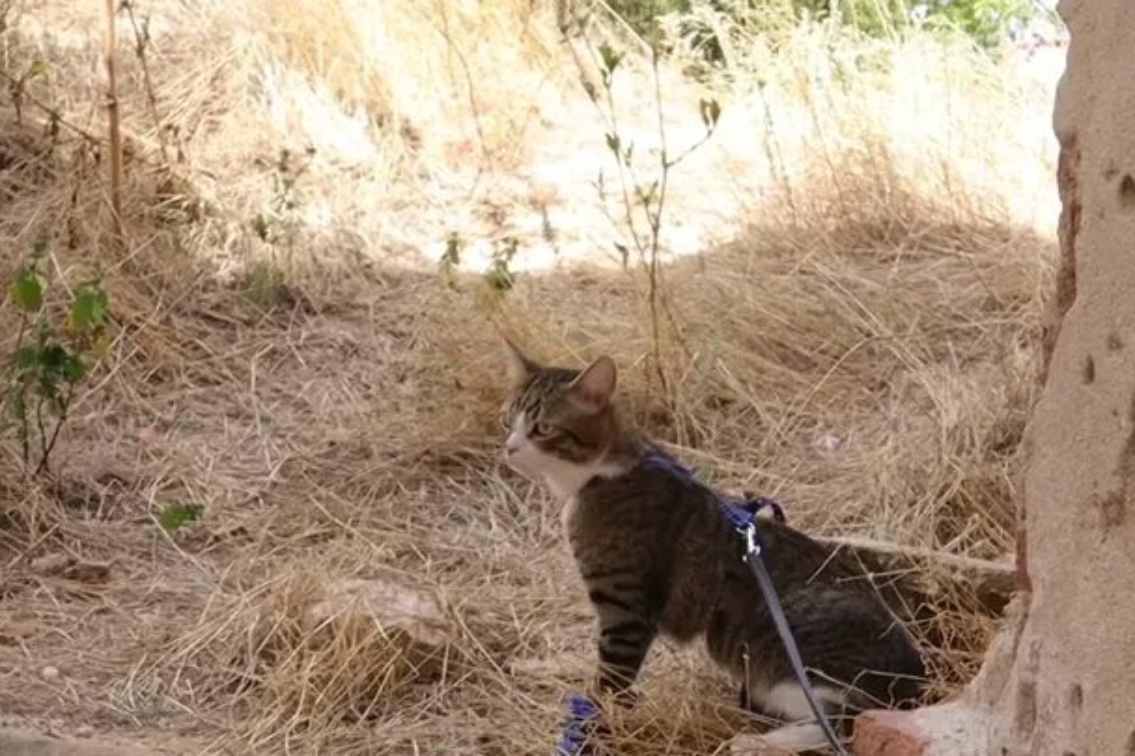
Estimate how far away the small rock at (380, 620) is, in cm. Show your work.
Edge pixels: (311, 599), (454, 643)
Actual size: about 28.2 cm
Size in pixels = sqrt((454 - 311)^2 + (643 - 599)^2) = 150 px
Focal length: about 2520 px
Distance = focal length * actual size / size in pixels = 2520 * 28.2 / 150 = 473.8 cm
